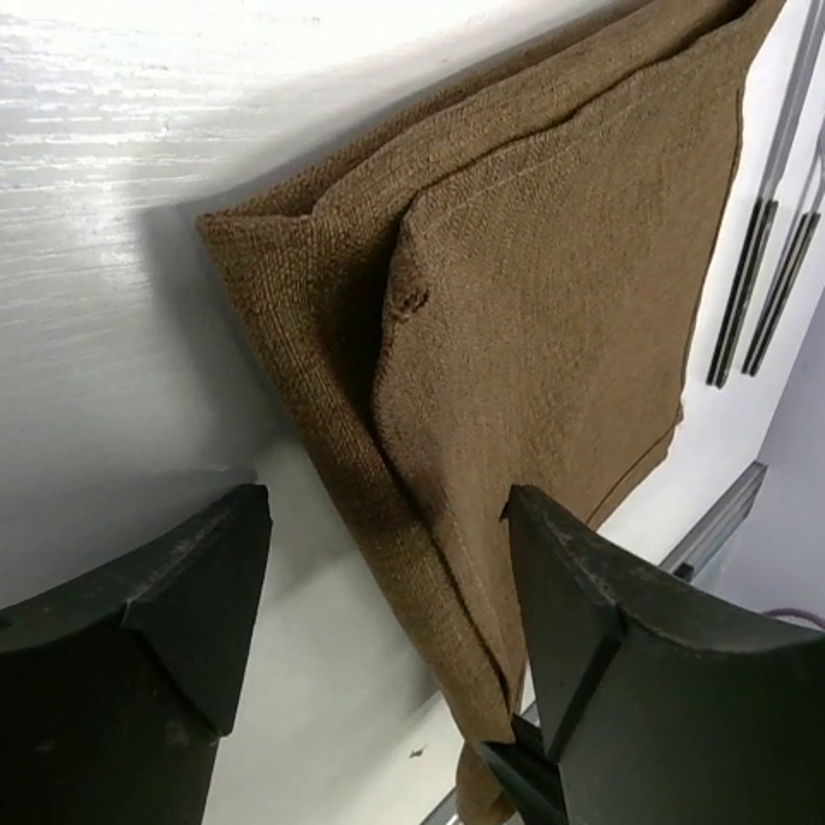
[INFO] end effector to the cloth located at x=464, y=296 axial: 4.1 centimetres
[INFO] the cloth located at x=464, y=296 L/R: Right
